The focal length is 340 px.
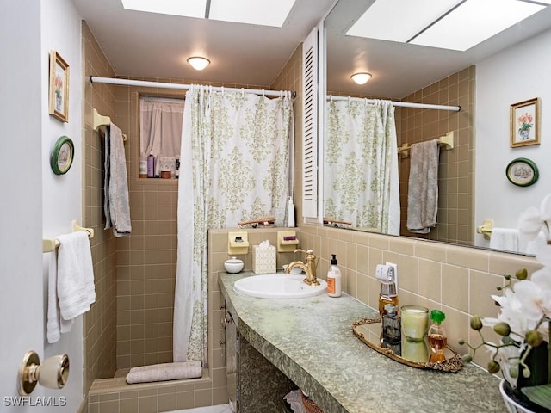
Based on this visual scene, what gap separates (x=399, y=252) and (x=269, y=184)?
1.33m

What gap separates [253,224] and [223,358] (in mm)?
905

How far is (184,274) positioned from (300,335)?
1.37 metres

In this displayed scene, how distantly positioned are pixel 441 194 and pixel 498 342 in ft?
1.60

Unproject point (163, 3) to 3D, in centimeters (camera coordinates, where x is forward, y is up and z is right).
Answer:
(194, 115, -64)

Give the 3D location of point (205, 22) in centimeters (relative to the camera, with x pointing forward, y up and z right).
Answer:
(213, 114, -44)

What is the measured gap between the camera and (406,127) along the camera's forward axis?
54.7 inches

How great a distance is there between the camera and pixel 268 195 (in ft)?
8.22

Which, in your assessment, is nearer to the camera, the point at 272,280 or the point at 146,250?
the point at 272,280

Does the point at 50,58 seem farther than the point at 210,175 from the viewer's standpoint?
No

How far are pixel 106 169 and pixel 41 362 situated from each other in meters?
2.00

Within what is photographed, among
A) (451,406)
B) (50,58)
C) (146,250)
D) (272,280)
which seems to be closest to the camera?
(451,406)

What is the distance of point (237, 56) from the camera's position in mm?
2625

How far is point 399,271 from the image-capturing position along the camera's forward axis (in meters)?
1.33

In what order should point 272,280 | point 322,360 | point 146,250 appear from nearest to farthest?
point 322,360 → point 272,280 → point 146,250

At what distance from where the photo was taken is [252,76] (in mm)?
3020

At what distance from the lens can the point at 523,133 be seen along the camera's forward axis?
878 mm

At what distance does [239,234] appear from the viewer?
2.27 meters

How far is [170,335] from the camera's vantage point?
10.3 feet

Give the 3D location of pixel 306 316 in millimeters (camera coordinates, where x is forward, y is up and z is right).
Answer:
(1385, -442, 123)

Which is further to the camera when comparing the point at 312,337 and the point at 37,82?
the point at 312,337

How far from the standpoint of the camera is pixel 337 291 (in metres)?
1.66

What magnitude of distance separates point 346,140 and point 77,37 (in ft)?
5.48
